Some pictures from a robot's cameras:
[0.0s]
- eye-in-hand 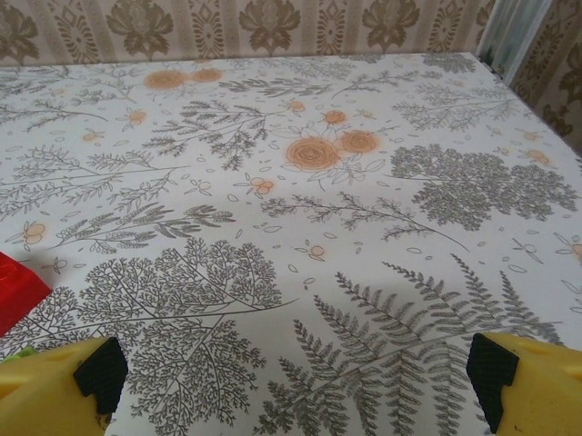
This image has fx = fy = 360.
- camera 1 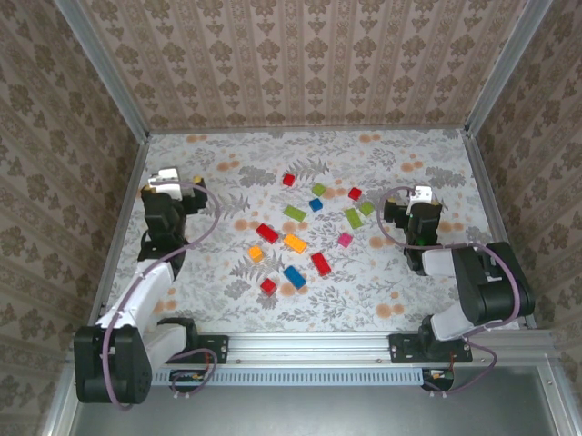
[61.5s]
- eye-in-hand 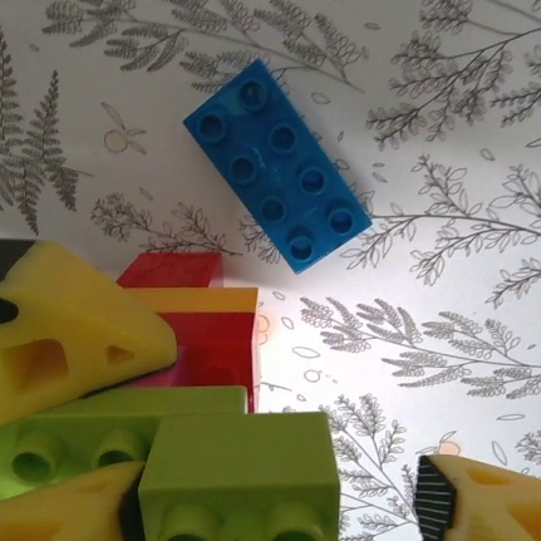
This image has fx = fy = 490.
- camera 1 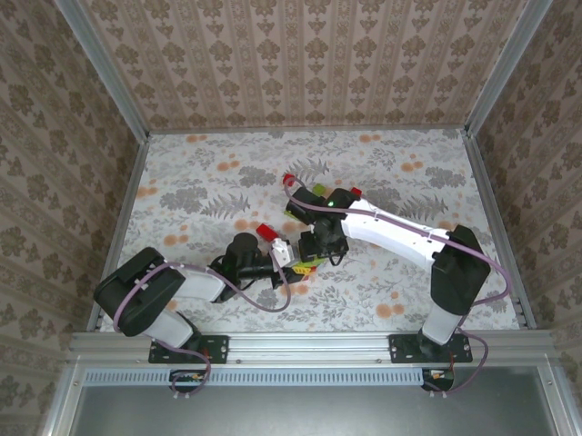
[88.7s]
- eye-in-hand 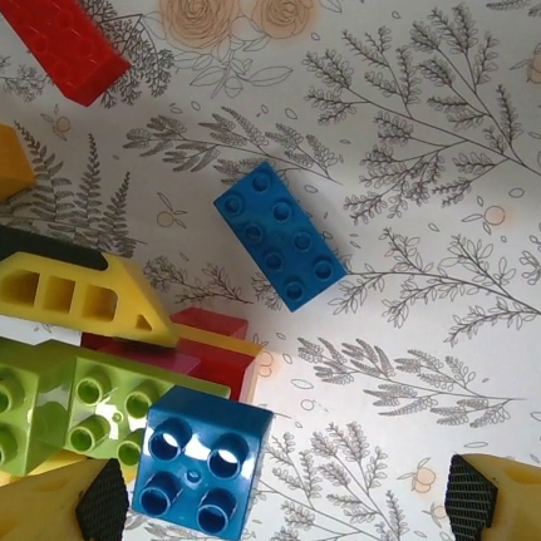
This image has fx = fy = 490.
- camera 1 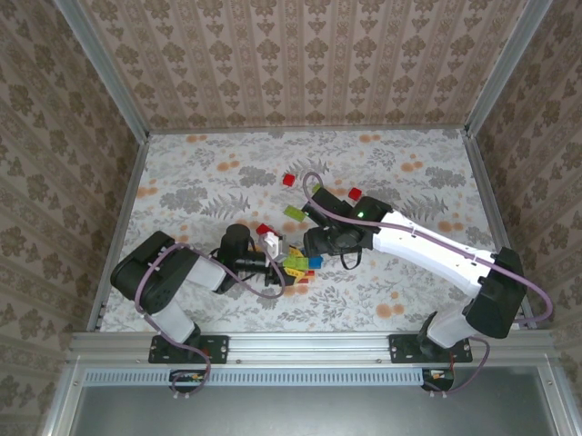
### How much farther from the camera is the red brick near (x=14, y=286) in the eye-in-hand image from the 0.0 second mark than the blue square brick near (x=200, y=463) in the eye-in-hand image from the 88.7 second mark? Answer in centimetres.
4 cm.

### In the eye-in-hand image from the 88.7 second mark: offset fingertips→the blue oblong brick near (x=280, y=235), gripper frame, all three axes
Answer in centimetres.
Left: 0 cm, up: 0 cm and forward: 14 cm.

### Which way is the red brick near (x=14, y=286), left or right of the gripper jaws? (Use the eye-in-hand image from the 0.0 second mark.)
Left.

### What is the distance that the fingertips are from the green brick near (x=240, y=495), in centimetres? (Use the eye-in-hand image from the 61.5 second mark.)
2 cm.

